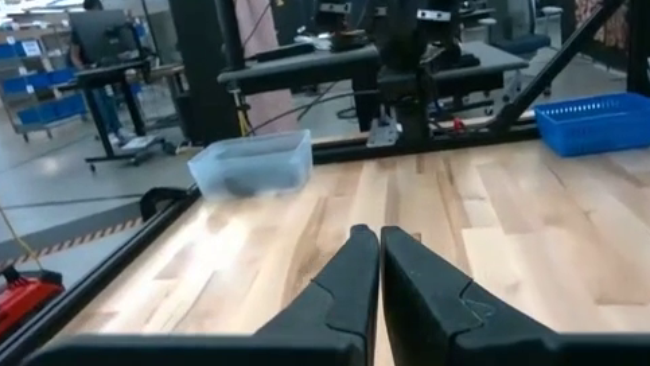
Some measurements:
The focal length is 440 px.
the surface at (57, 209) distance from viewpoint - 346.2 centimeters.
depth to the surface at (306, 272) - 46.1 centimeters.
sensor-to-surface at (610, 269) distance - 37.0 centimeters.
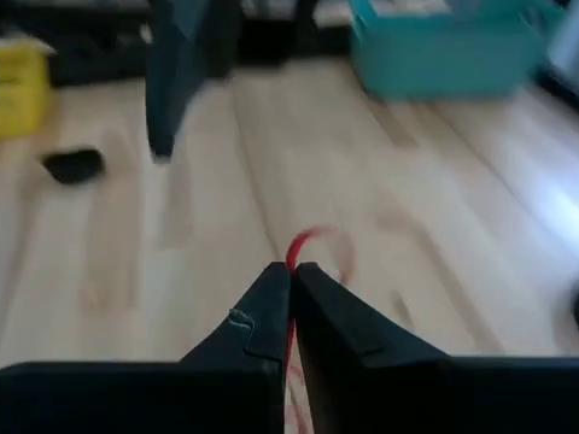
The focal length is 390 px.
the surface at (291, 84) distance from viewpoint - 47.6 centimeters.
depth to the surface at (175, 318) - 25.2 centimeters.
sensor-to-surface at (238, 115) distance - 42.5 centimeters.
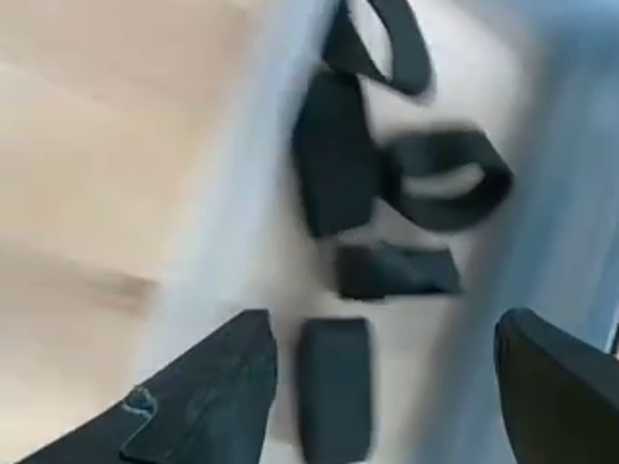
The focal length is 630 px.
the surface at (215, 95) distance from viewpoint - 19.4 centimeters.
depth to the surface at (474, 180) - 22.4 centimeters.
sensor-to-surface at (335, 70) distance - 19.7 centimeters.
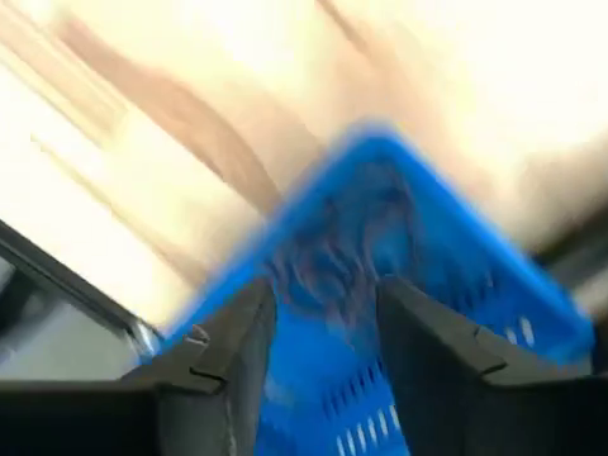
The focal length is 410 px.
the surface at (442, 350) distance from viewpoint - 7.0 centimeters.
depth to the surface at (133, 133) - 18.3 centimeters.
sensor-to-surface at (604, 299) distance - 18.2 centimeters.
